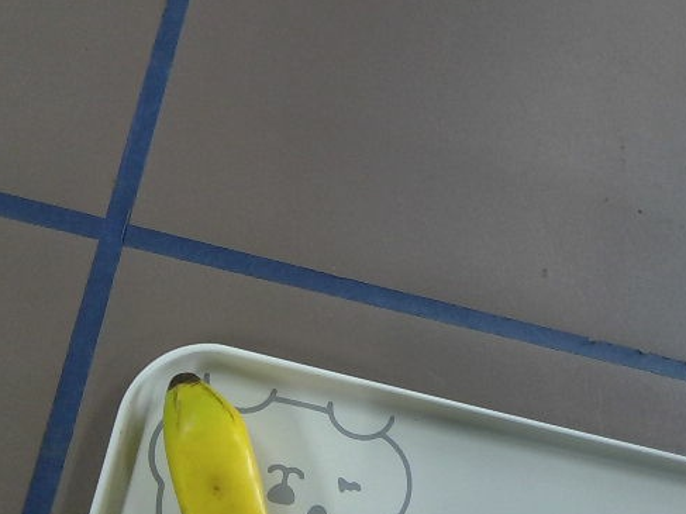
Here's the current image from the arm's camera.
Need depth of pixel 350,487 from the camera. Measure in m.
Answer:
0.278
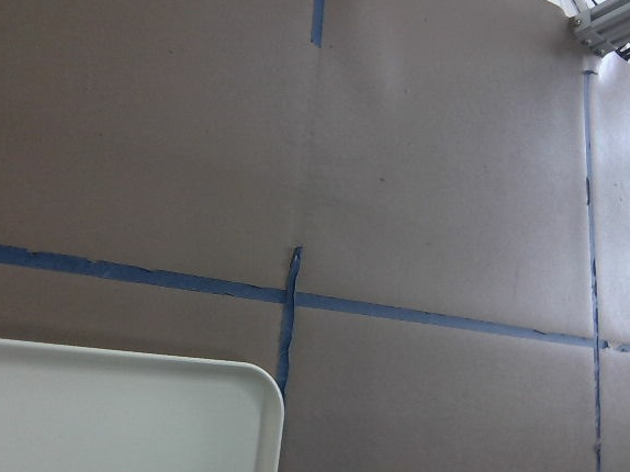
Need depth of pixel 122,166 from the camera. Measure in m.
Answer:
0.324
